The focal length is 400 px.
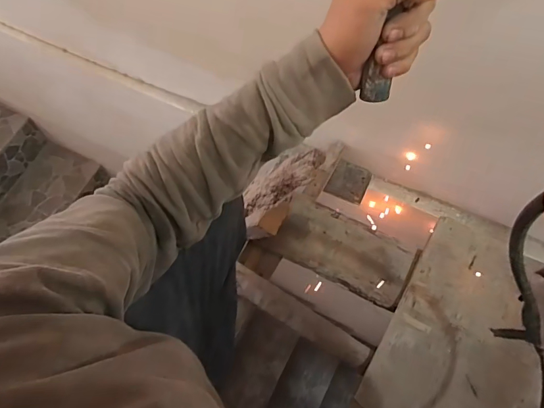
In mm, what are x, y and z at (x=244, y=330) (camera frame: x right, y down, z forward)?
(-169, 772, 2400)

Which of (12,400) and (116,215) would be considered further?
(116,215)

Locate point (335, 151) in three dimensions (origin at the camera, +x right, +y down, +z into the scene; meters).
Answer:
(0.141, -0.117, 0.886)

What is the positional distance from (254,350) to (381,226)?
5.624ft

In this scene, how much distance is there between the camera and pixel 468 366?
0.696 metres

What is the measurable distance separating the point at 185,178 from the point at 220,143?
4.6 centimetres

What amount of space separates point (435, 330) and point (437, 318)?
2.2 centimetres

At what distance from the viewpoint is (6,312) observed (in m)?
0.198

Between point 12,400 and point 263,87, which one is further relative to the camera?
point 263,87

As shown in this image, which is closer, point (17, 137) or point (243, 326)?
point (17, 137)

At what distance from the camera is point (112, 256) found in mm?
287

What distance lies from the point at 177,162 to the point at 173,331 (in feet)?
0.655

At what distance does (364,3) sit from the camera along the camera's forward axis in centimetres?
29.7

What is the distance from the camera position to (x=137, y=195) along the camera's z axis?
1.181 feet

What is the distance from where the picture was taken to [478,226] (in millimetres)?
898

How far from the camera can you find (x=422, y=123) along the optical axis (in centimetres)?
80.2

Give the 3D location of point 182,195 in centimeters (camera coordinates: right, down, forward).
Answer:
(-8.5, -0.8, 37.4)

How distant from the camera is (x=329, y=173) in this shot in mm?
897

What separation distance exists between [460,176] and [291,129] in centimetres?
58.4

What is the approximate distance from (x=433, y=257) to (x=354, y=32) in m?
0.568

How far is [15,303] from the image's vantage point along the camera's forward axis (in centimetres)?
20.4

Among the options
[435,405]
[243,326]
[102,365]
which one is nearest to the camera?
[102,365]

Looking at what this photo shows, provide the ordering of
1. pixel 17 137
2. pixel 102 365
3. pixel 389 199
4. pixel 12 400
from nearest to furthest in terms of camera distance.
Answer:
1. pixel 12 400
2. pixel 102 365
3. pixel 389 199
4. pixel 17 137
